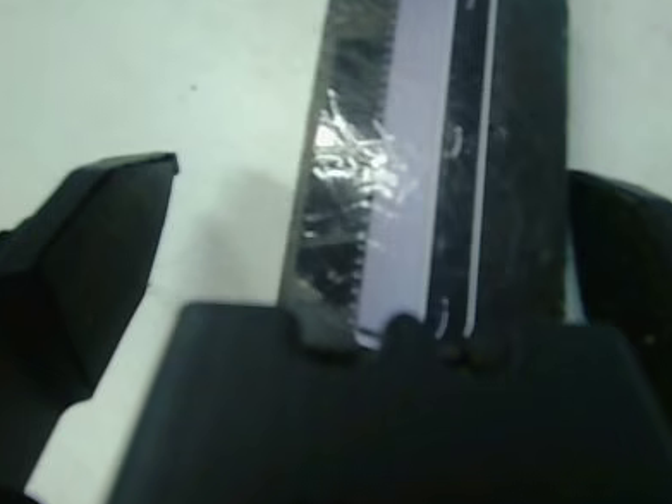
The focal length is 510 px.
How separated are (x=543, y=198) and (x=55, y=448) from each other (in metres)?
0.123

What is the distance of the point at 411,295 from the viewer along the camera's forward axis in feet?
0.298

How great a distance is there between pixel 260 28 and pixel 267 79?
0.057ft

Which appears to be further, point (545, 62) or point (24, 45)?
point (24, 45)

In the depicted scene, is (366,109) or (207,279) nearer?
(366,109)

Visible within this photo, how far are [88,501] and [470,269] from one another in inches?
3.96

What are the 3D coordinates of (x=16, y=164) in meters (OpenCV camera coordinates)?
(-0.088, -0.025, 0.144)

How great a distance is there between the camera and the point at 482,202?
9.6 centimetres

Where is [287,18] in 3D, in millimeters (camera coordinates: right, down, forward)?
(-14, -68, 145)

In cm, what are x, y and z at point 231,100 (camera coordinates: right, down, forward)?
(-2.9, -4.3, 14.2)

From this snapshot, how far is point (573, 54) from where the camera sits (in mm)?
131

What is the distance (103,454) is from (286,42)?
116 millimetres

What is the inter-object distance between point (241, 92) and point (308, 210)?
0.062 m

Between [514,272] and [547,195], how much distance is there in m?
0.017

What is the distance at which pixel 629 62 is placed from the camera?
0.129 m

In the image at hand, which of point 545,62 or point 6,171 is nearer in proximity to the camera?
point 545,62

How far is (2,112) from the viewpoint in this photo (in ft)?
0.488

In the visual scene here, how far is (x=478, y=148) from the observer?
0.098 meters

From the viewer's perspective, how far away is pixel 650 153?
123mm

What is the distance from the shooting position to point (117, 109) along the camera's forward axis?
0.145 meters

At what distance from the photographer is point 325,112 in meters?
0.105
